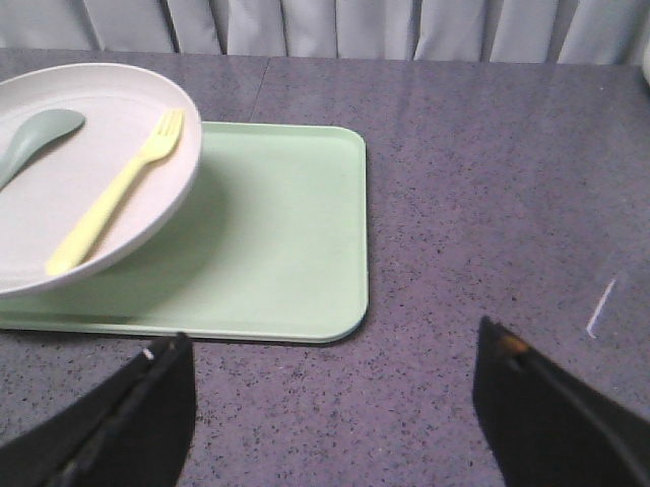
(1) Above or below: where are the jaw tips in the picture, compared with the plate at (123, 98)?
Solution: Below.
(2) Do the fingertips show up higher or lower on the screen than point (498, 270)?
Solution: Lower.
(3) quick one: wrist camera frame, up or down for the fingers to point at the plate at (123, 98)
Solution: up
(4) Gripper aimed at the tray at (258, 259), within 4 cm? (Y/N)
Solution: N.
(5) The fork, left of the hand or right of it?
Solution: left
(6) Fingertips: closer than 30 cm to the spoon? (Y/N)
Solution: N.
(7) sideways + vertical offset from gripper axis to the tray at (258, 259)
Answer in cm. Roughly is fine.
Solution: left 6; down 9
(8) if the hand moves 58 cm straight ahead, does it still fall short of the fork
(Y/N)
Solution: N.
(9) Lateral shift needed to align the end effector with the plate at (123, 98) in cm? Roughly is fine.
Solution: left 18
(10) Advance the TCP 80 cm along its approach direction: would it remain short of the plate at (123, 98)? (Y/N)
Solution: N.
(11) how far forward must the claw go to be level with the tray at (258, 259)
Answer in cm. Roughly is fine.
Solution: 26
